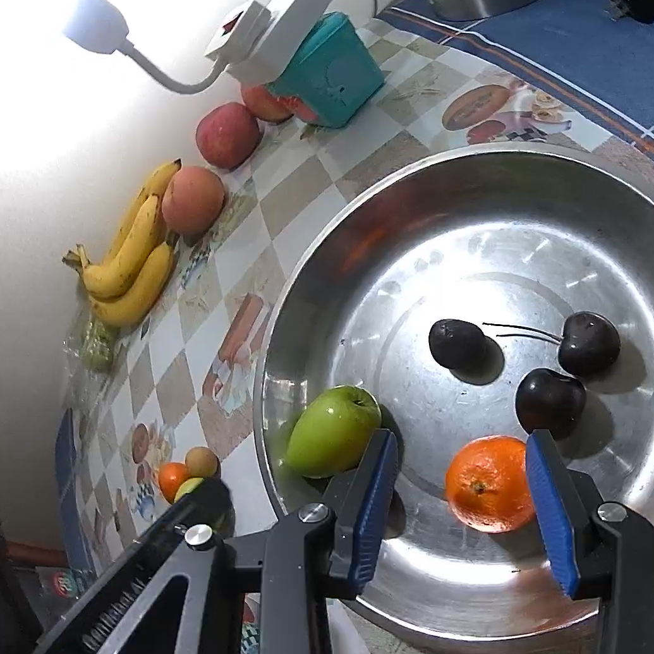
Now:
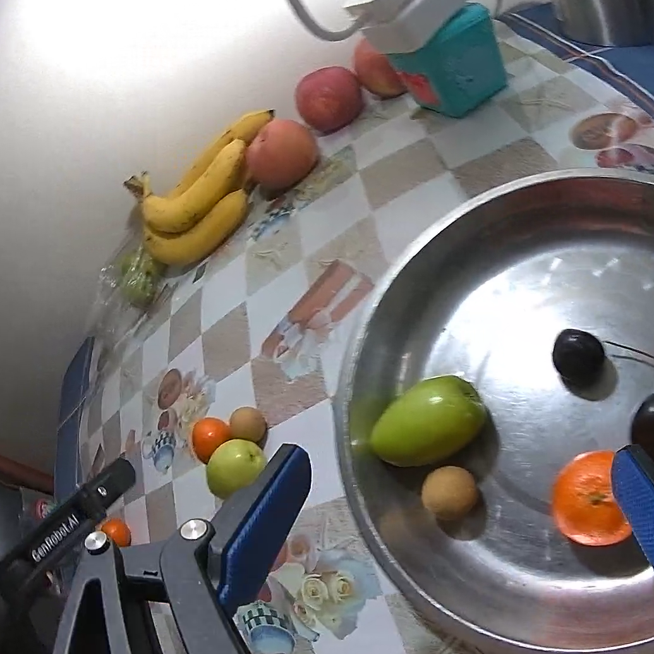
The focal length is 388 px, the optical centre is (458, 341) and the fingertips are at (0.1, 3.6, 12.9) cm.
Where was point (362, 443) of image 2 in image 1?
[284, 462]
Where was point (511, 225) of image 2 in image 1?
[385, 225]
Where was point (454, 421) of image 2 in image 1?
[349, 428]
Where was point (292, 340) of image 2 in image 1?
[224, 377]
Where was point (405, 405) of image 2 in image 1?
[307, 420]
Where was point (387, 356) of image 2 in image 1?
[292, 377]
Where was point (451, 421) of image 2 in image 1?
[346, 429]
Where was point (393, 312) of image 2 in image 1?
[291, 334]
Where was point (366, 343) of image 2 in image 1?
[269, 369]
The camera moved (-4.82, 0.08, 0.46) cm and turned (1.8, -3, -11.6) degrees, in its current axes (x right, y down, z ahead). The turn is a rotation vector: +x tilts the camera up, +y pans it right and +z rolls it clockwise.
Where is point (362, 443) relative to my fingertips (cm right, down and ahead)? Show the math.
Match in image 1: (284, 462)
Lens distortion: too large to triangulate
Depth by eye ≈ 18.4 cm
Right of the camera ≈ -4.7 cm
Down from the camera ≈ 5.1 cm
From the fingertips = (right, down, depth) − fingertips = (-4.7, 5.1, 18.4) − (0.1, 3.6, 12.9) = (-4.8, 1.5, 5.5) cm
Would the fingertips close on that exact spot? no
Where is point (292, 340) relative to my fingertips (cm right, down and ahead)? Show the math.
Match in image 1: (224, 377)
Lens distortion: too large to triangulate
Depth by eye ≈ 26.2 cm
Right of the camera ≈ -12.0 cm
Down from the camera ≈ -0.1 cm
From the fingertips = (right, down, depth) − fingertips = (-12.0, -0.1, 26.2) − (0.1, 3.6, 12.9) = (-12.1, -3.7, 13.3) cm
Would the fingertips close on that exact spot? no
